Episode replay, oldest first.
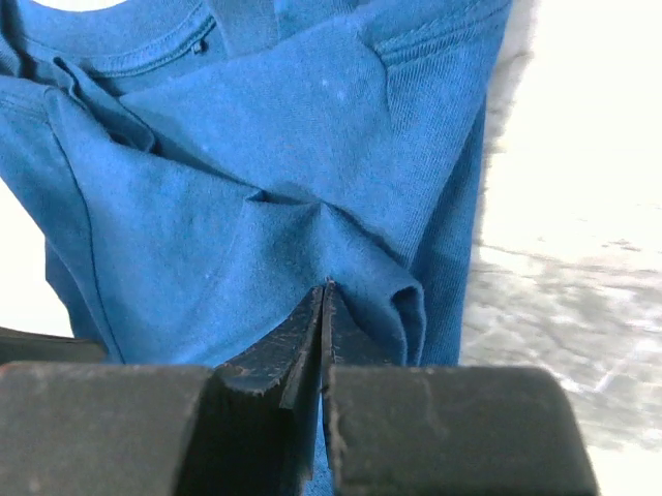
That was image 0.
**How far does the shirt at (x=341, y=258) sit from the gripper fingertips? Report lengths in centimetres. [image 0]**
1.7 centimetres

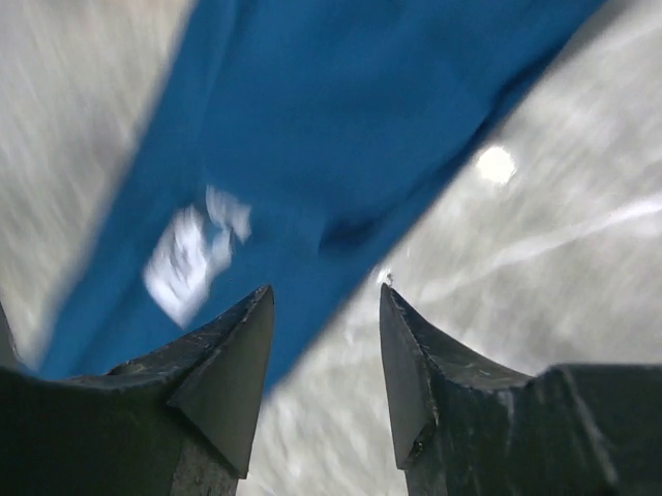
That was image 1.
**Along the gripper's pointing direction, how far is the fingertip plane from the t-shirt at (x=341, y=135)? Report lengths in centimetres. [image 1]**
12.4 centimetres

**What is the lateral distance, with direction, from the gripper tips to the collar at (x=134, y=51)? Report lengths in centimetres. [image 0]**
Left by 9.2 centimetres

